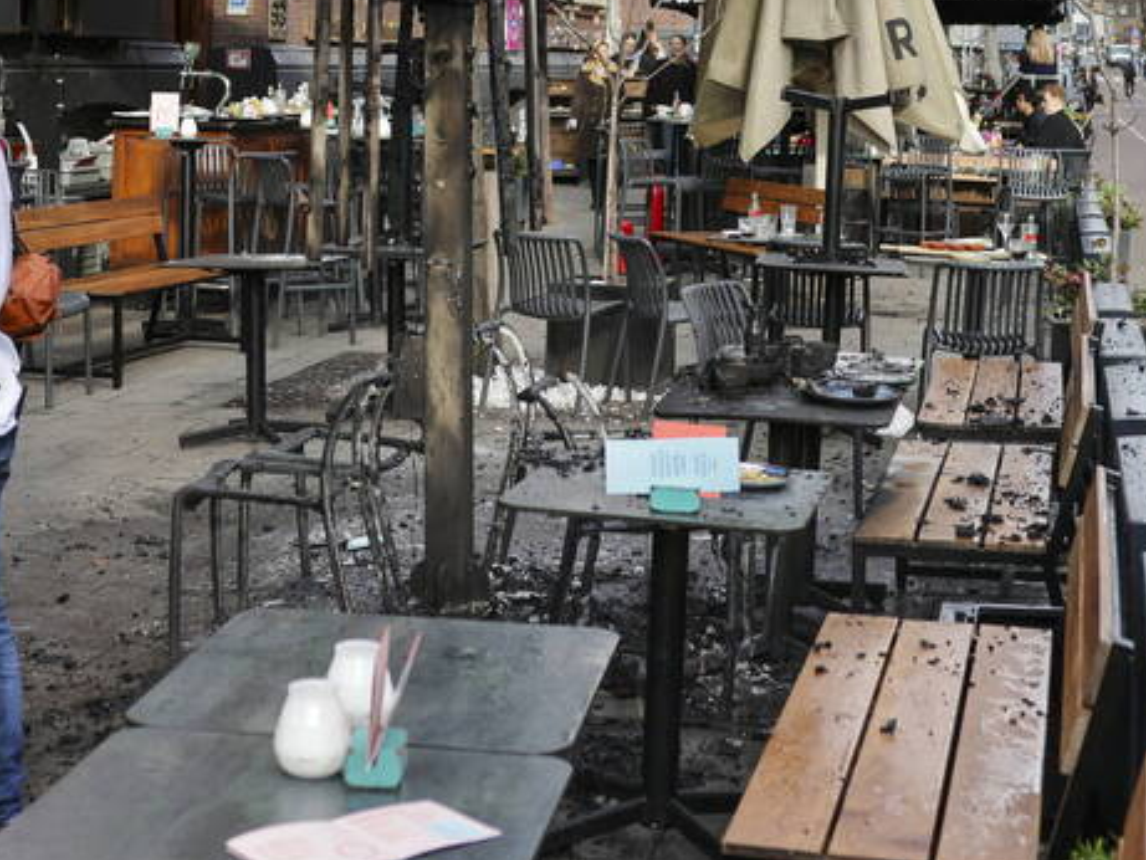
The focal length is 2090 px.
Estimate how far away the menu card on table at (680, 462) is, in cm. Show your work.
Endpoints: (603, 467), (740, 465)
Real size: about 33.8 cm
Apparent size = sqrt((740 - 603)^2 + (467 - 465)^2) = 137 px
Depth = focal length * real size / apparent size = 2090 * 33.8 / 137 = 515.6 cm
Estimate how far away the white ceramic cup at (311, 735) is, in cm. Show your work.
Endpoints: (311, 677), (311, 781)
Real size: about 14.9 cm
Apparent size = 781 - 677 = 104 px
Depth = focal length * real size / apparent size = 2090 * 14.9 / 104 = 299.4 cm
